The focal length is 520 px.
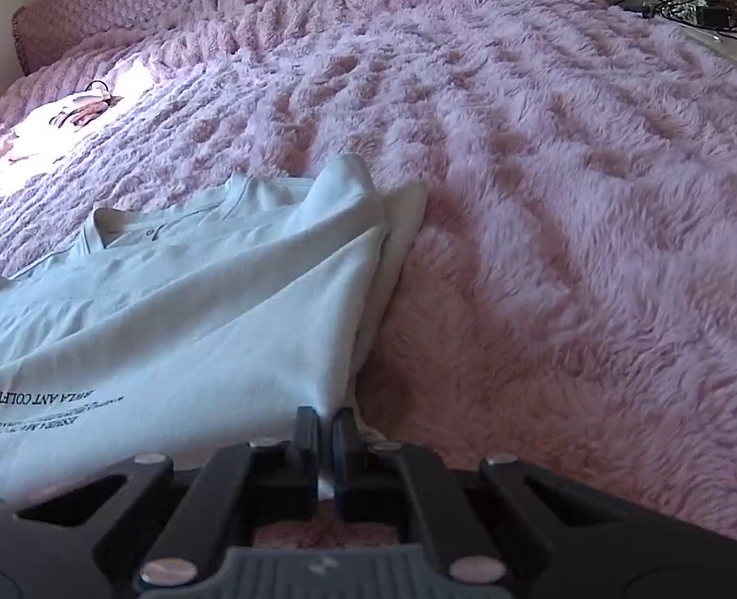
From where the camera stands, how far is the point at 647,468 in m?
0.17

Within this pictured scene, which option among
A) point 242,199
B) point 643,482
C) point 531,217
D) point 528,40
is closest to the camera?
point 643,482

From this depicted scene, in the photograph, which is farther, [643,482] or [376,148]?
[376,148]

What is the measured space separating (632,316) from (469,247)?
0.11 metres

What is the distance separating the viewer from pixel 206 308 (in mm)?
271

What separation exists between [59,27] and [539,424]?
91.67 inches

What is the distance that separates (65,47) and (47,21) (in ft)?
0.57

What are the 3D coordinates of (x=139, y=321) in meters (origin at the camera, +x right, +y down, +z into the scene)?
(-0.127, 0.013, 0.273)

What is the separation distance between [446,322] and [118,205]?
18.65 inches

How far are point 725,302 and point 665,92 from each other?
12.00 inches

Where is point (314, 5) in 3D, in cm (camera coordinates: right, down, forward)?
(-13.9, -83.0, 131.5)

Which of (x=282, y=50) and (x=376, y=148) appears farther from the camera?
(x=282, y=50)

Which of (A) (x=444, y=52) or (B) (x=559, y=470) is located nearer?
(B) (x=559, y=470)

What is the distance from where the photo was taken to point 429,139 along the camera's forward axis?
1.533 ft

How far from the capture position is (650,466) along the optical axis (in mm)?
168

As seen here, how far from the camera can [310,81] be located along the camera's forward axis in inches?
29.05

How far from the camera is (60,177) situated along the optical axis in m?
0.81

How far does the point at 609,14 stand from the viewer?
776 mm

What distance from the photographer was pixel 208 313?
0.27 m

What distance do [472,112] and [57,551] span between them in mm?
489

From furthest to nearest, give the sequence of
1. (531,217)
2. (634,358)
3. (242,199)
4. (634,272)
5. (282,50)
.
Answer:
(282,50) → (242,199) → (531,217) → (634,272) → (634,358)

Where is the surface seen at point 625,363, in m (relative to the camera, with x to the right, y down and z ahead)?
(0.113, 0.028, 0.210)

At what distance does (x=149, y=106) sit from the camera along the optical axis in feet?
3.54
